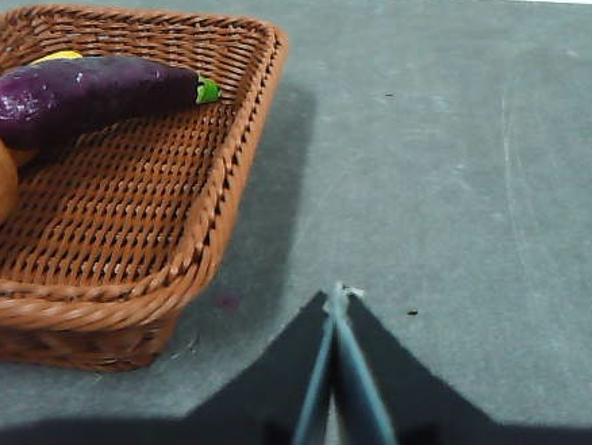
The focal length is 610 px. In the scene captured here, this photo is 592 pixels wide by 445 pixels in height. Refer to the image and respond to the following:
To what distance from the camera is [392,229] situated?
333mm

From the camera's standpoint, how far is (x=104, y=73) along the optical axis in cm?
32.1

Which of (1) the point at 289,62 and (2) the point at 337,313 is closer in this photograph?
(2) the point at 337,313

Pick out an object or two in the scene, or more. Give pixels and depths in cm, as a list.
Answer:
- wicker basket (225, 200): 24.1 cm
- purple eggplant (75, 98): 30.2 cm
- bare grey table (546, 175): 37.7 cm

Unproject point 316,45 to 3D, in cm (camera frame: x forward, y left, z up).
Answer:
(54.2, -1.9, 16.0)

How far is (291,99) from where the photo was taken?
45.4 centimetres

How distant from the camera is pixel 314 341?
0.10m

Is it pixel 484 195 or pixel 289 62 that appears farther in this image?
pixel 289 62

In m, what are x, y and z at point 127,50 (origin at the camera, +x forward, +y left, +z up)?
(0.413, 0.112, 0.115)

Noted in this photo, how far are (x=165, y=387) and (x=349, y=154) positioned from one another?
19.8 cm

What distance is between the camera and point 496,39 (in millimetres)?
566

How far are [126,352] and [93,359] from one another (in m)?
0.01

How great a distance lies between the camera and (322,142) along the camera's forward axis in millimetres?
404

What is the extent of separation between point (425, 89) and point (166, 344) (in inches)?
11.87

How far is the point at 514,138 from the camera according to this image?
41.4 centimetres

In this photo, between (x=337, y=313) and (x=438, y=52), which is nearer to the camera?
(x=337, y=313)

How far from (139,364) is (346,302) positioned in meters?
0.16

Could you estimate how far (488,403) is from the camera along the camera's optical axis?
0.25m
